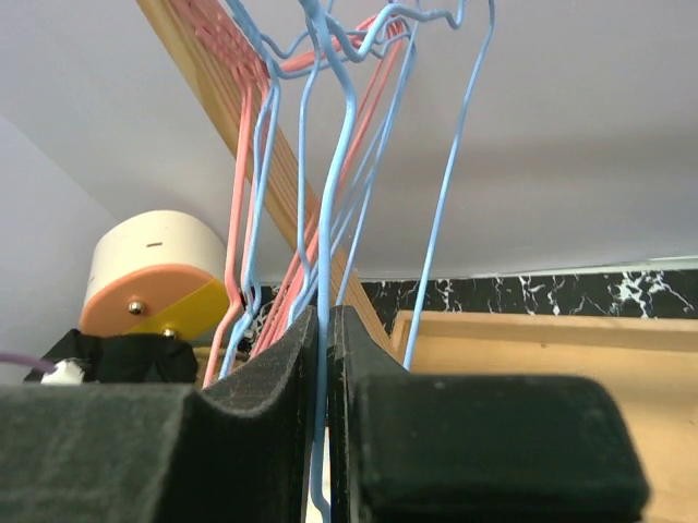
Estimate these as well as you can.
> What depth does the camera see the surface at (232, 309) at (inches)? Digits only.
10.5
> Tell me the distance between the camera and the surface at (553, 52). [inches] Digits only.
17.2
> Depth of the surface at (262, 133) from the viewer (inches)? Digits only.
10.6
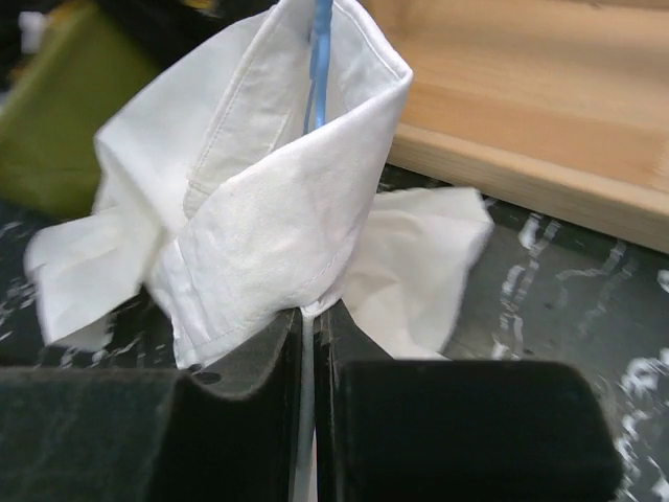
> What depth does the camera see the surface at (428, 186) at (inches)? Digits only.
14.8
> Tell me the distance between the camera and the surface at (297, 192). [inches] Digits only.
4.8
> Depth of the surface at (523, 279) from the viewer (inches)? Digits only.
12.7
